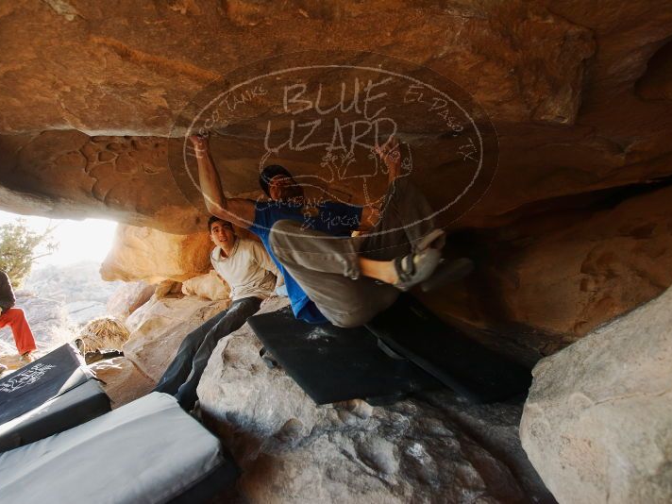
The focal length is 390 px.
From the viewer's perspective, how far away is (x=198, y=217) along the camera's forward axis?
3841mm

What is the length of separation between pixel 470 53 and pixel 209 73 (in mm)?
971

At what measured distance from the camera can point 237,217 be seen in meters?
2.11

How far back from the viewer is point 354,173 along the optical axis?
8.42 feet

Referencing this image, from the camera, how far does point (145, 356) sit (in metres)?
4.00

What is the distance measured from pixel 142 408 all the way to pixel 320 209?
1.50 m

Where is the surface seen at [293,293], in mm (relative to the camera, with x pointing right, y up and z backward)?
(-278, -264, -2483)

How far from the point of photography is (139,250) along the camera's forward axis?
16.9 feet

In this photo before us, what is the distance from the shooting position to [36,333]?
14553mm

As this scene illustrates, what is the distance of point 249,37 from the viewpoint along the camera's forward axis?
52.5 inches

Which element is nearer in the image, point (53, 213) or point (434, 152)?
point (434, 152)

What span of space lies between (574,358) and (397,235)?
2.98 ft

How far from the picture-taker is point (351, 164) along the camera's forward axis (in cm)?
252

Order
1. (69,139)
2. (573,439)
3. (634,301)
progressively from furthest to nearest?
(69,139), (634,301), (573,439)

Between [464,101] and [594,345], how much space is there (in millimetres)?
1049

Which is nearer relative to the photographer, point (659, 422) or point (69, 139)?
point (659, 422)

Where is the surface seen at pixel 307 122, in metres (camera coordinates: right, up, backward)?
(-0.14, 0.62, -1.84)

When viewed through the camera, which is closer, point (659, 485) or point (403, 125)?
point (659, 485)

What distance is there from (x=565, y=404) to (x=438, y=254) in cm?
66

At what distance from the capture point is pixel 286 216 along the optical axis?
233 cm

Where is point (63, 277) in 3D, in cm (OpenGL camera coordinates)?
(-1758, -161, -2475)

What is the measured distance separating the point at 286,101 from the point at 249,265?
218 centimetres

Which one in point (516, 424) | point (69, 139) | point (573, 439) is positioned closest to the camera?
point (573, 439)
